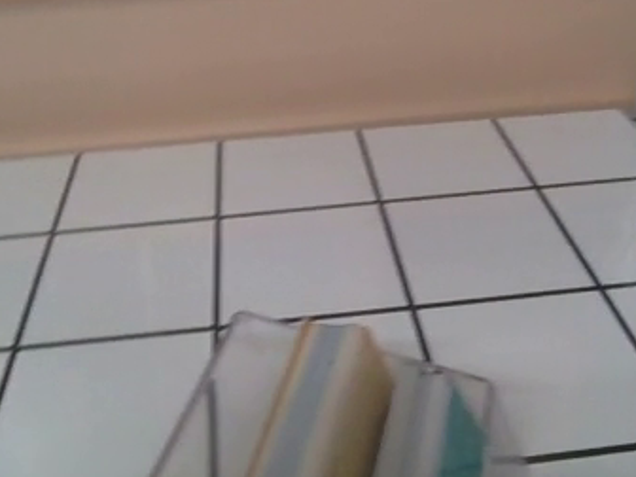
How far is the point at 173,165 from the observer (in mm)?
513

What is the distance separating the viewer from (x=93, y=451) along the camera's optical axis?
0.319m

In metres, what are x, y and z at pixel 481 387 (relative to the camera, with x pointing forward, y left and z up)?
(0.274, -0.060, -0.055)

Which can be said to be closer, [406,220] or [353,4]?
[406,220]

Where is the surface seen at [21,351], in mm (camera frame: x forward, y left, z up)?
(371, 146, -56)

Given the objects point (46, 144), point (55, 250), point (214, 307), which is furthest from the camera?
point (46, 144)

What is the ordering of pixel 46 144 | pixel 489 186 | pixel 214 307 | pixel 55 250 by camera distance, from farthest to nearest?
1. pixel 46 144
2. pixel 489 186
3. pixel 55 250
4. pixel 214 307

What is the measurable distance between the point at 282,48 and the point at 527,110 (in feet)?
0.649

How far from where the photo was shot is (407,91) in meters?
0.572

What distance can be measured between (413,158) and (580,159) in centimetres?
11.1

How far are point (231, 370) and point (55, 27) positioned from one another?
1.042 feet

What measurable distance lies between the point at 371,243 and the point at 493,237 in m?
0.070

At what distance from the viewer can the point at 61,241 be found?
445 mm

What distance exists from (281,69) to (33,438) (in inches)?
12.77

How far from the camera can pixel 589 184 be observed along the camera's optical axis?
0.470 meters

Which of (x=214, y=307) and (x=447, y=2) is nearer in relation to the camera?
(x=214, y=307)

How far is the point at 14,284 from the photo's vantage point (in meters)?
0.414

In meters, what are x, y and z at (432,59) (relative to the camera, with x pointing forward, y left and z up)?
(0.561, -0.086, 0.134)

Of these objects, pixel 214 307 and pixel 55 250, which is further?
pixel 55 250

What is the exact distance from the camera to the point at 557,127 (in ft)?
1.748

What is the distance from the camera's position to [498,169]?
19.29 inches

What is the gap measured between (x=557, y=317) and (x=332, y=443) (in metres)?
0.185

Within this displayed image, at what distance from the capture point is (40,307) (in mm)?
397
